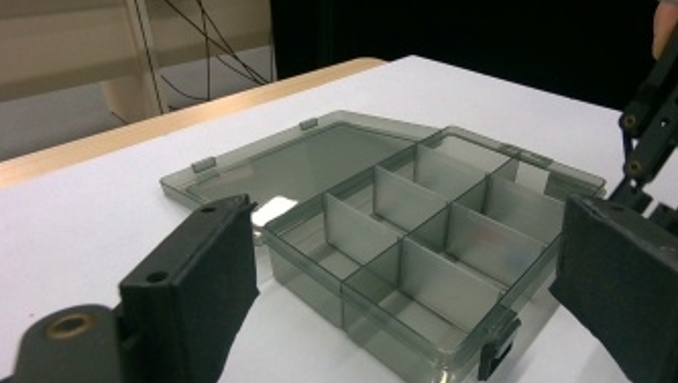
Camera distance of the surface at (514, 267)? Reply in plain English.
Looking through the camera, the surface at (514, 267) is about 25.5 cm away.
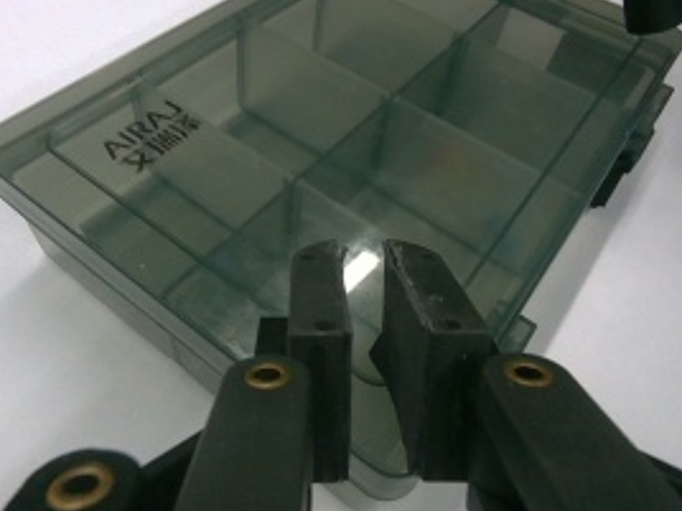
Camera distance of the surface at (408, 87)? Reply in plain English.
Looking through the camera, the surface at (408, 87) is about 18.1 cm away.
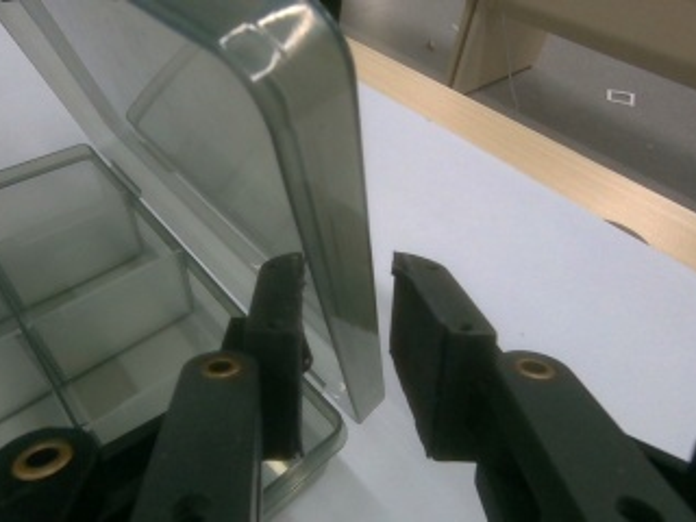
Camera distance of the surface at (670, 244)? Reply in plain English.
Looking through the camera, the surface at (670, 244) is about 33.1 cm away.
